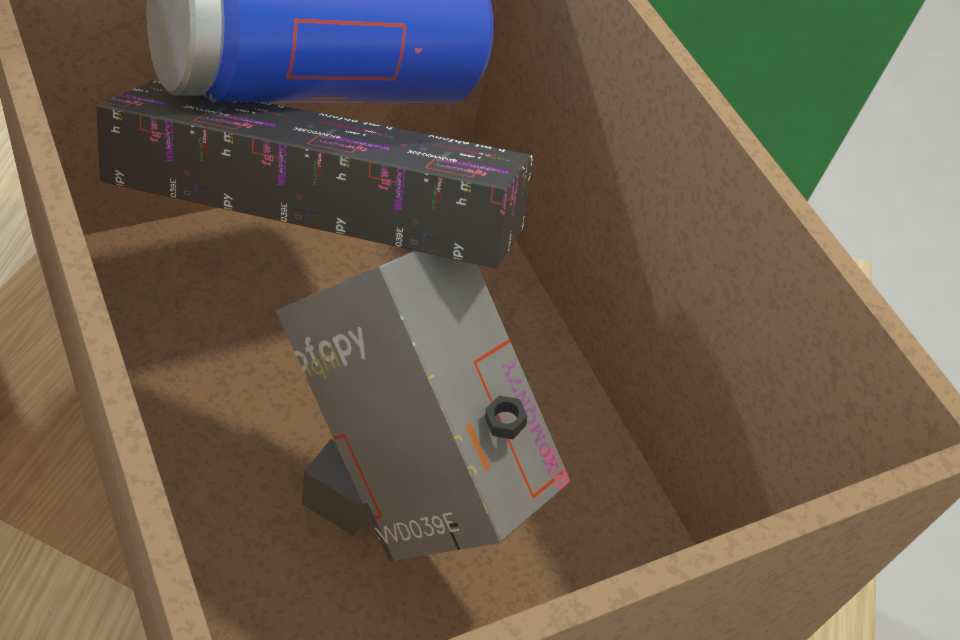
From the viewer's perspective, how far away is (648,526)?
2.004 feet

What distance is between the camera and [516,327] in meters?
0.681

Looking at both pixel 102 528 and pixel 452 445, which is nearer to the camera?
pixel 452 445

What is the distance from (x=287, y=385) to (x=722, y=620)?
0.300 metres

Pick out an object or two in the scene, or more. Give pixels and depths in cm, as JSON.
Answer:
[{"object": "nut", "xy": [506, 407], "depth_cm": 47.8}]

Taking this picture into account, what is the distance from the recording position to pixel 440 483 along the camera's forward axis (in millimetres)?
475

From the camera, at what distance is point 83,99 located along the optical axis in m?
0.589

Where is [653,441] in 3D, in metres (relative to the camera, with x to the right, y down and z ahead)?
(0.099, 0.070, 0.623)

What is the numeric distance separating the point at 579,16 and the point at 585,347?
0.200 metres

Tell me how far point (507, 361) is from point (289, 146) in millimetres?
137

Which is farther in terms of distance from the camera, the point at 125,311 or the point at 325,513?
the point at 125,311

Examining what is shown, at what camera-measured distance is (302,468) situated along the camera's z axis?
0.596 meters

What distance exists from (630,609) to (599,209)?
12.18 inches

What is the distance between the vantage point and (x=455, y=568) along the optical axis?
22.66 inches

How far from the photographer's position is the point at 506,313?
68.7 centimetres

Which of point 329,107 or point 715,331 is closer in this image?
point 715,331

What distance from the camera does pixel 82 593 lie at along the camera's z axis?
53.7 cm

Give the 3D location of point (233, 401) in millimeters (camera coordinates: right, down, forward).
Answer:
(-139, 46, 615)
